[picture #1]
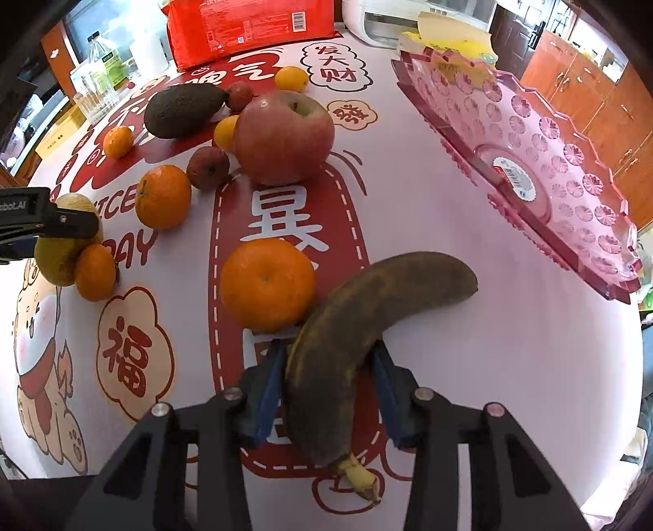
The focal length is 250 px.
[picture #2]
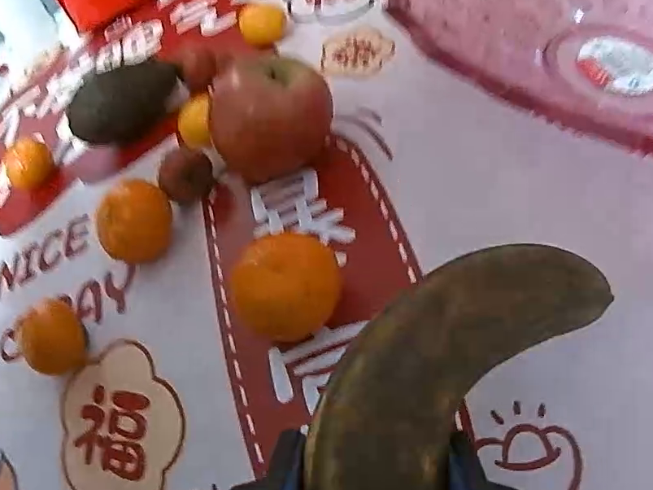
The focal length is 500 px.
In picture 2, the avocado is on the left.
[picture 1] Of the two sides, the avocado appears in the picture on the left.
